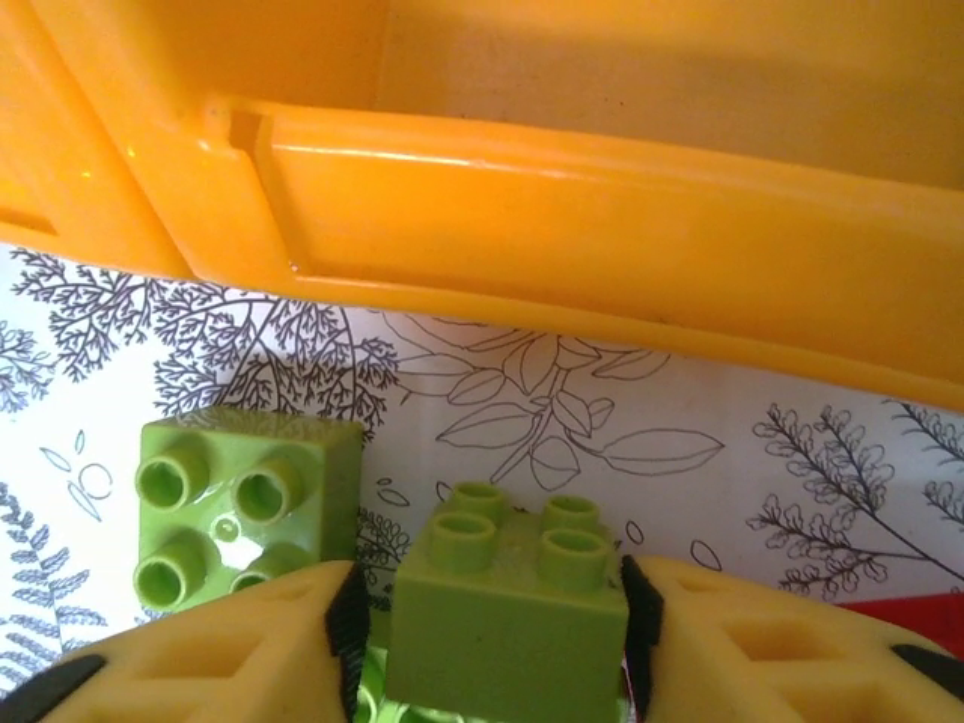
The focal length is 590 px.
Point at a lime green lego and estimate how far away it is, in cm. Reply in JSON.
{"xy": [249, 493], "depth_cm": 9.1}
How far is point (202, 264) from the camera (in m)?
0.073
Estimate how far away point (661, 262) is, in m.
0.064
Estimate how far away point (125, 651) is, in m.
0.064
